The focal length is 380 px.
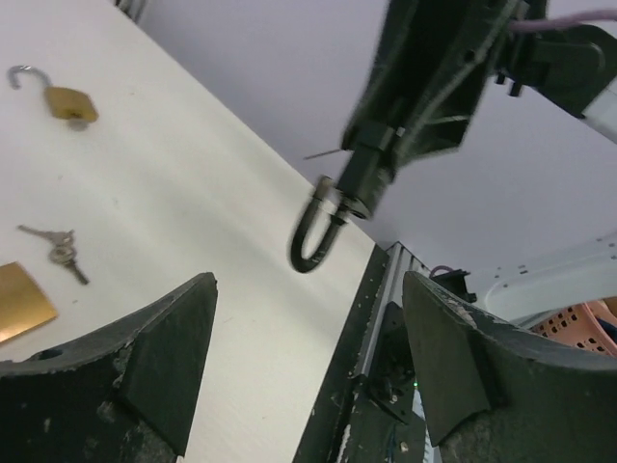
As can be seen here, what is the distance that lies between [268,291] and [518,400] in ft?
1.384

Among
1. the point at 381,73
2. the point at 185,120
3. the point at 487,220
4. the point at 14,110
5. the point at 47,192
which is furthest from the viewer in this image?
the point at 487,220

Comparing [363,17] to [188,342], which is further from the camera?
[363,17]

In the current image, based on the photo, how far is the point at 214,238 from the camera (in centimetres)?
47.3

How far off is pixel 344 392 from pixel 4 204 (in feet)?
1.334

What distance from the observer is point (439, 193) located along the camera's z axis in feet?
2.422

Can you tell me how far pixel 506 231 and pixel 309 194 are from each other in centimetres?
38.9

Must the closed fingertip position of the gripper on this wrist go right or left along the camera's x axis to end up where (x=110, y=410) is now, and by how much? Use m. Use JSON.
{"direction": "left", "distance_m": 0.036}

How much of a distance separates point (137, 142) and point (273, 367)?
340 mm

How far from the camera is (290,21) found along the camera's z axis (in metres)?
0.691

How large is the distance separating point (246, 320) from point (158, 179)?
21.4 centimetres

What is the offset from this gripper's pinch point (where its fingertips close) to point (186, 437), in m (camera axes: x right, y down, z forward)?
(-0.037, 0.043, -0.036)

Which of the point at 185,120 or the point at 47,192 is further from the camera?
the point at 185,120

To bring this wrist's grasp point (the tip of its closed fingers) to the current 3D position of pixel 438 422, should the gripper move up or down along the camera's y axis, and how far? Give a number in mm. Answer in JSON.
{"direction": "down", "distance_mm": 36}

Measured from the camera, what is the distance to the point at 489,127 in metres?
0.661

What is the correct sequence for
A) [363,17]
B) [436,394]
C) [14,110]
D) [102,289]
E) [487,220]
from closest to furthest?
1. [436,394]
2. [102,289]
3. [14,110]
4. [363,17]
5. [487,220]

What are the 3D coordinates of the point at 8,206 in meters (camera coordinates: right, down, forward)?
(-0.276, -0.022, 0.335)

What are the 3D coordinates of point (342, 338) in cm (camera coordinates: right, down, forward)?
(3.8, 14.5, 51.1)

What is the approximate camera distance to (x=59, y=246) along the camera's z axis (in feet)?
1.115

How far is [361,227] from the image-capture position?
82.2 cm

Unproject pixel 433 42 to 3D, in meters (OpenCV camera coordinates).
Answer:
(0.079, -0.125, 0.248)

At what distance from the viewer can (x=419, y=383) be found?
0.124 metres

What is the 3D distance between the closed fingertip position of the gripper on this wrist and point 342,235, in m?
0.535

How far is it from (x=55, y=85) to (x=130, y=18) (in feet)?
1.286

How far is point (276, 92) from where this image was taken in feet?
2.478

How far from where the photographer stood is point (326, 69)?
0.707 m
